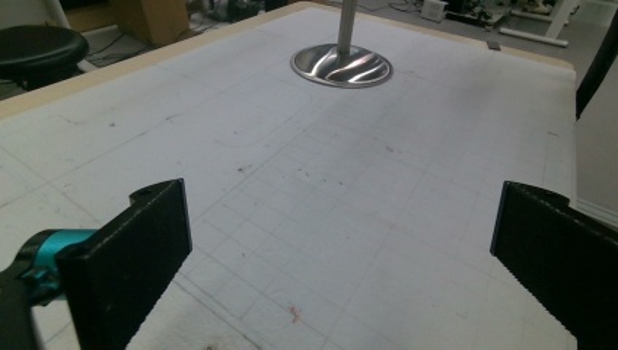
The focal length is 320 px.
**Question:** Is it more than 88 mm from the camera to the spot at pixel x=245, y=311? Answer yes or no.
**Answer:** Yes

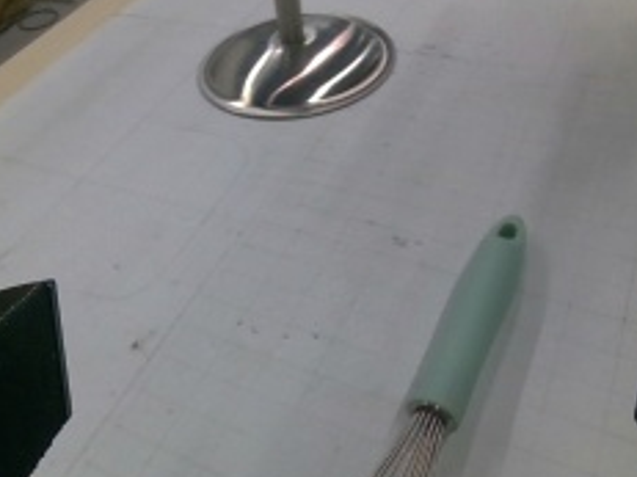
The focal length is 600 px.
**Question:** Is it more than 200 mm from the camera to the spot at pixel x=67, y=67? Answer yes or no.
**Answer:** Yes

